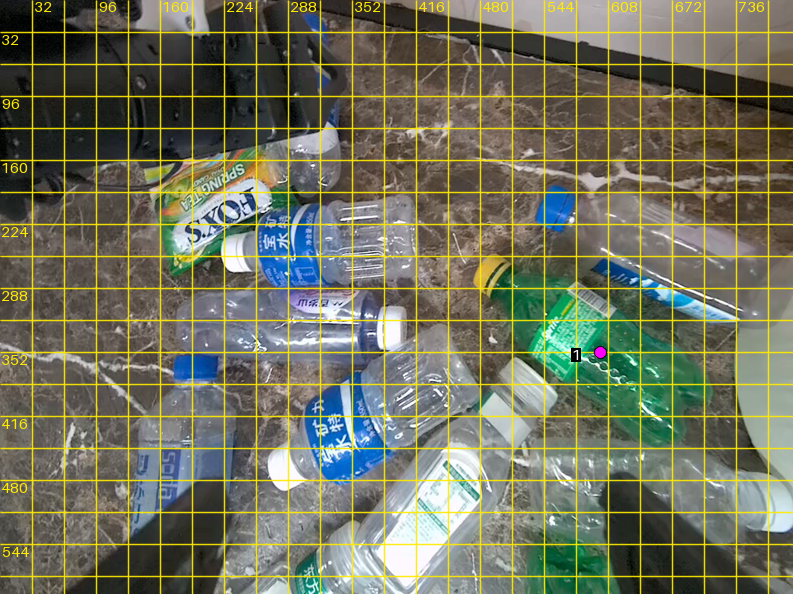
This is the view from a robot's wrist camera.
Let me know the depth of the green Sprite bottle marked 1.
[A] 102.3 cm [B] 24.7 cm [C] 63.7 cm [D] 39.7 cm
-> B
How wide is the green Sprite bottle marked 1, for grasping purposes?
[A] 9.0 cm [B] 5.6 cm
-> B
